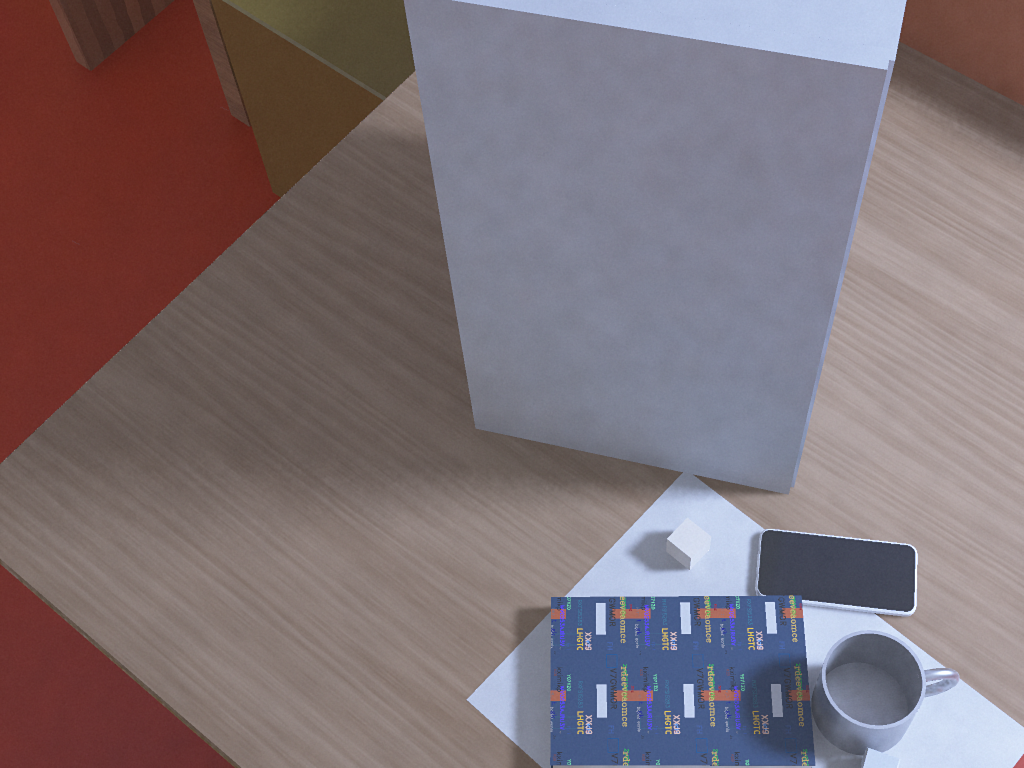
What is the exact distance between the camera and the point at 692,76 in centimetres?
98.8

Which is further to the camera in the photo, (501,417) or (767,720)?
(501,417)

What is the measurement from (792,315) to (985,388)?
0.40m

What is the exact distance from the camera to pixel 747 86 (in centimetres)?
98.2

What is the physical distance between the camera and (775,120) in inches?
39.50

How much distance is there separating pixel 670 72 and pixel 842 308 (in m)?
0.63

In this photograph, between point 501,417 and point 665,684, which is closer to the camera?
point 665,684

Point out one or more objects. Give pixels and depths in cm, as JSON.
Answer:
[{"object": "book", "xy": [679, 683], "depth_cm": 135.0}, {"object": "phone", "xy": [838, 571], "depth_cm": 141.1}]

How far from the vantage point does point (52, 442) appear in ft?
5.04

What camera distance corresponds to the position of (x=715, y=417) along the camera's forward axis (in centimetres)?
136.9

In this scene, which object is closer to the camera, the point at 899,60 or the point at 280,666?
the point at 280,666

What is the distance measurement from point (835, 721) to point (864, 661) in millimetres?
91

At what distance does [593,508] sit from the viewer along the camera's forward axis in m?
1.47

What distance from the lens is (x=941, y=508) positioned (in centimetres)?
144.6

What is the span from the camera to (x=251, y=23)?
221.9 centimetres

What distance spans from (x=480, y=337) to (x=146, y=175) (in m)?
1.52

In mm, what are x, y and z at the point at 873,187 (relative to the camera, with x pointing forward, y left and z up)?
(1634, -388, 211)

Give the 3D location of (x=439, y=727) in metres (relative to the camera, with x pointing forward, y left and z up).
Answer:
(1.369, 0.065, -0.309)
